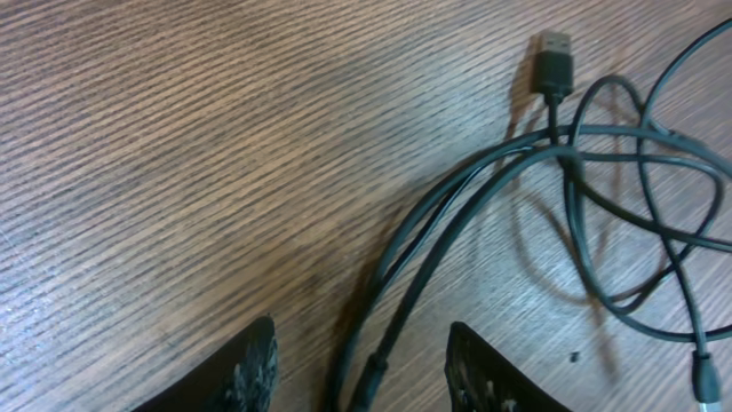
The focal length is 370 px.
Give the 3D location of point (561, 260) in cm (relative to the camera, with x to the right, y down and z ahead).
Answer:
(8.5, 2.4, 16.2)

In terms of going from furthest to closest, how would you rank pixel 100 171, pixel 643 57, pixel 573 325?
pixel 643 57 → pixel 573 325 → pixel 100 171

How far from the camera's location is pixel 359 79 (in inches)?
5.17

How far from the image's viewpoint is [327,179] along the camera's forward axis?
126mm

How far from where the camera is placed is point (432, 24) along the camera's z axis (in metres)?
0.143

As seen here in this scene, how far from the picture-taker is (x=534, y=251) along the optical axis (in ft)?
0.515

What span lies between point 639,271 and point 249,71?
0.197 metres

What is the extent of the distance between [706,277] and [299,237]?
0.221m

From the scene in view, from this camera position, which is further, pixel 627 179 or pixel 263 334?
pixel 627 179

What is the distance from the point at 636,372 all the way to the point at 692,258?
70mm

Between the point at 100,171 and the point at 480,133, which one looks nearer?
the point at 100,171

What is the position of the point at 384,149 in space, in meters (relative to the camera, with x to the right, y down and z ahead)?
(0.007, -0.021, 0.134)

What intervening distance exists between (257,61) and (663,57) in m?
0.205

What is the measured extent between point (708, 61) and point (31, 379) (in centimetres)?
32.3

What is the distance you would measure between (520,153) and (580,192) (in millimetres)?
37

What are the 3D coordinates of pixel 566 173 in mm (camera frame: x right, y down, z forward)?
(88, -15, 163)

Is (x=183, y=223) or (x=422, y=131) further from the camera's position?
(x=422, y=131)

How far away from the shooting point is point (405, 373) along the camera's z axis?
5.29 inches

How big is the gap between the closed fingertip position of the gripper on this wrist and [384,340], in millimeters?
38

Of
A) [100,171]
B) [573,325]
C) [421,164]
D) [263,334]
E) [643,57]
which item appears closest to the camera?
[263,334]

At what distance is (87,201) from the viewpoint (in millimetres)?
102

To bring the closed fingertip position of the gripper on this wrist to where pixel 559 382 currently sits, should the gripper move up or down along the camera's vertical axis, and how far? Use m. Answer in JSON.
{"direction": "down", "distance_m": 0.043}

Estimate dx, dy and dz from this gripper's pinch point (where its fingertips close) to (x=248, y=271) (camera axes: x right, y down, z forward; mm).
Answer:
(-36, -13, 21)

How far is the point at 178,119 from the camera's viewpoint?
0.364 feet

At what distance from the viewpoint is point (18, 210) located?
9.7cm

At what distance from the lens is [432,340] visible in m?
0.139

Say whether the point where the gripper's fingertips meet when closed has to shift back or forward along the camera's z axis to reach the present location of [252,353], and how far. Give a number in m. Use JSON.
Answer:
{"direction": "back", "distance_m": 0.020}
